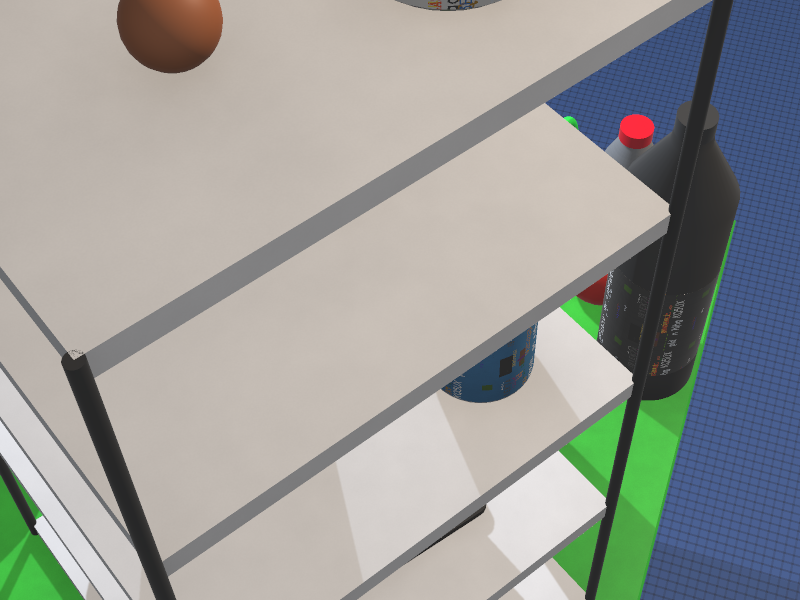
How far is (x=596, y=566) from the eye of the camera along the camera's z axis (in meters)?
0.996

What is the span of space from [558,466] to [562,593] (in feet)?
0.520

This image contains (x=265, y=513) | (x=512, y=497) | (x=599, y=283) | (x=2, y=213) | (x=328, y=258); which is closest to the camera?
(x=2, y=213)

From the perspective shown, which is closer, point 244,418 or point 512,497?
point 244,418

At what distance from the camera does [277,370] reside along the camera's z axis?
2.039 ft

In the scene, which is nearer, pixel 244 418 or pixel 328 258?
pixel 244 418

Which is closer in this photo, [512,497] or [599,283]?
[512,497]

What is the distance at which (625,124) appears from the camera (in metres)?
1.182

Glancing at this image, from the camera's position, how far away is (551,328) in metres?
0.824

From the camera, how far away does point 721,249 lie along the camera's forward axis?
3.374 ft

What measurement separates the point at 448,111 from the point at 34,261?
0.529ft

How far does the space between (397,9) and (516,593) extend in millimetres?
629

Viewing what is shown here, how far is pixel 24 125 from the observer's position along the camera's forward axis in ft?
1.650

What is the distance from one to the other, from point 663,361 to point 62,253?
2.449 ft

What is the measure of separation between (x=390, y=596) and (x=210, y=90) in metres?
0.471

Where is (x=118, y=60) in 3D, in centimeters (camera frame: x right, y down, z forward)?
(-11.1, -9.4, 52.3)

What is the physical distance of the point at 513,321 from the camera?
2.085 ft

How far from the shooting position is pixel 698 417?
2.042m

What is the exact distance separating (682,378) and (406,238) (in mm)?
563

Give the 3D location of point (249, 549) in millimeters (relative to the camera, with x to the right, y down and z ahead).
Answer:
(-83, 138, 738)

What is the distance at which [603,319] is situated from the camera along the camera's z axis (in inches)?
44.97

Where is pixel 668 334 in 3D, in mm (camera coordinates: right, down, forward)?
(221, 28, 1094)

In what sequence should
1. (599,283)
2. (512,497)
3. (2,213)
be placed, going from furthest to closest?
(599,283) > (512,497) > (2,213)
